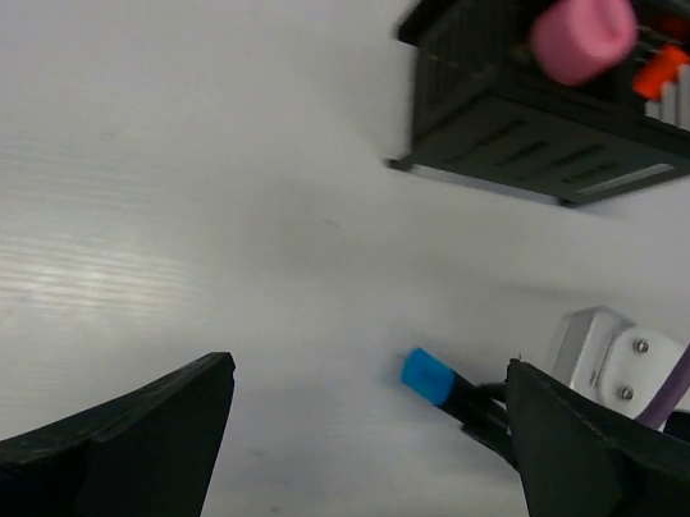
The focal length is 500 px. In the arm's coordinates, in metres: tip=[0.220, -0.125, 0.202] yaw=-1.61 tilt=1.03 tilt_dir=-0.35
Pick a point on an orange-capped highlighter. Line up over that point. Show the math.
Orange-capped highlighter: at (661, 71)
Spot straight below the gripper: (241, 356)
Offset right in the image: about 0.253 m
Offset up in the image: about 0.198 m
Image right, in the arm's axes = (cos(yaw), sin(yaw)) = (cos(-1.61), sin(-1.61)) = (-0.039, -0.999)
Image up, in the arm's axes = (-sin(yaw), cos(yaw)) = (0.999, -0.039)
Move = offset right * image right + offset up * image up = 0.253 * (-0.039, -0.999) + 0.198 * (0.999, -0.039) = (0.188, -0.260) m
Target = tip + move = (0.220, -0.125) + (0.188, -0.260) = (0.408, -0.385) m
Distance to move = sqrt(0.188^2 + (-0.260)^2) = 0.321 m
Lined up before the move (within 0.02 m)? 0.321 >= 0.02, so no
